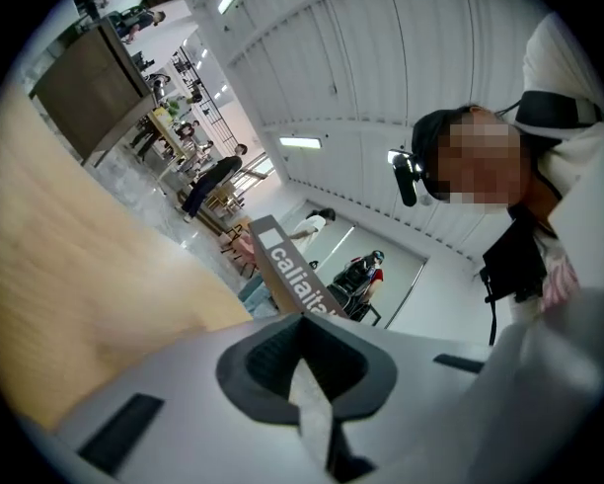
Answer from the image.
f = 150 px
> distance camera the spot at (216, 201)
3.80 metres
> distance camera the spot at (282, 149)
3.48 metres
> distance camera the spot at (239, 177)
5.13 metres
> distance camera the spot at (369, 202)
2.84 metres
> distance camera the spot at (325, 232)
3.35 metres
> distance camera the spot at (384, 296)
2.29 metres
